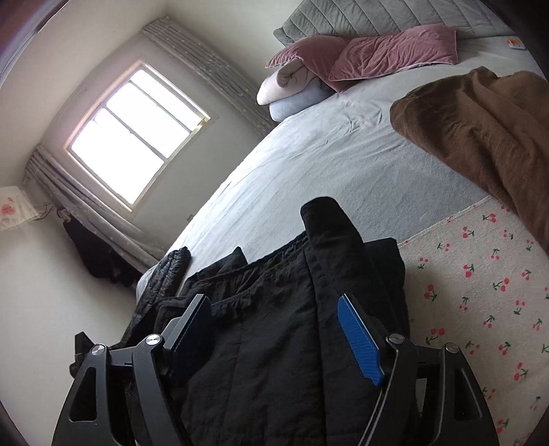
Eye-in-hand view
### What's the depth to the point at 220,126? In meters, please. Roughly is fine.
Roughly 1.98 metres from the viewpoint.

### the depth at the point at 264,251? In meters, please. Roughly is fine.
0.40 metres from the camera.

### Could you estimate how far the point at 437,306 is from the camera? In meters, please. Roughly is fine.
It's 0.13 metres away.

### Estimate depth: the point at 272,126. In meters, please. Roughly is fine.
Its depth is about 2.03 metres.

